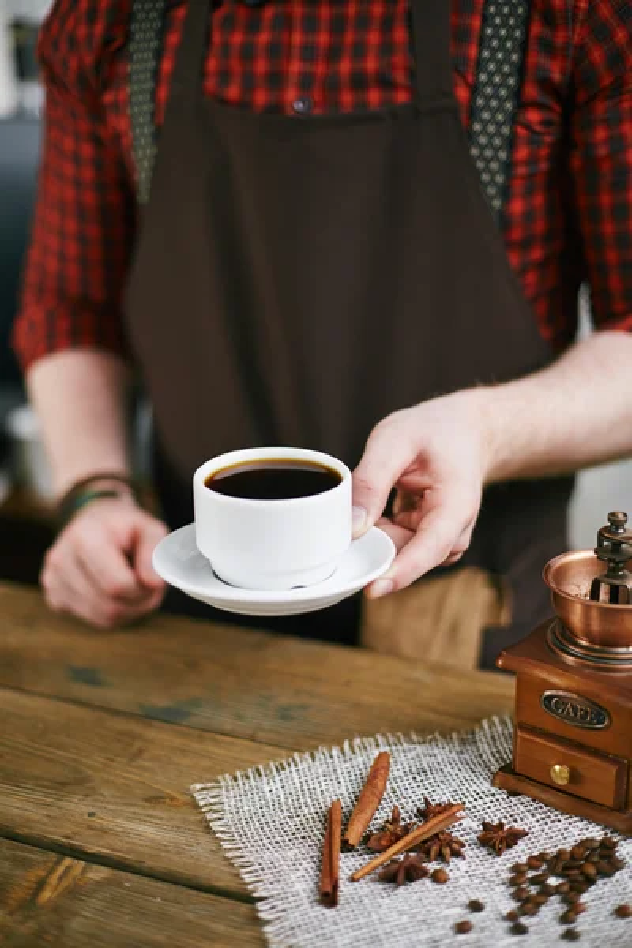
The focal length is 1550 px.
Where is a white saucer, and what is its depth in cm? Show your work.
Position in the image: (267, 602)
Opposite edges: (160, 574), (387, 568)
Size in pixels = √((387 - 160)² + (574 - 568)²) = 227 px
Physical size ≈ 13.2 cm
Distance = focal length · physical size / size in pixels = 1550 · 13.2 / 227 = 90.1 cm
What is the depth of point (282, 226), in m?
1.189
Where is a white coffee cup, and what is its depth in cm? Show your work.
Position in the image: (272, 525)
Opposite edges: (196, 523), (351, 528)
Size in pixels = √((351 - 196)² + (528 - 523)²) = 155 px
Physical size ≈ 8.7 cm
Distance = focal length · physical size / size in pixels = 1550 · 8.7 / 155 = 87.0 cm
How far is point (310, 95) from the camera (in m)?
1.165
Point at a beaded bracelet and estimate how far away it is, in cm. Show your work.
Position in the image: (90, 495)
Opposite edges: (57, 509), (130, 477)
Size in pixels = √((130 - 57)² + (509 - 477)²) = 80 px
Physical size ≈ 6.5 cm
Distance = focal length · physical size / size in pixels = 1550 · 6.5 / 80 = 125.9 cm
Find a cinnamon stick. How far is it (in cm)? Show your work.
Position in the image: (413, 839)
Opposite edges: (351, 879), (462, 808)
Size in pixels = √((462 - 351)² + (879 - 808)²) = 132 px
Physical size ≈ 7.5 cm
Distance = focal length · physical size / size in pixels = 1550 · 7.5 / 132 = 88.1 cm
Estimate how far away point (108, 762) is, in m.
0.961
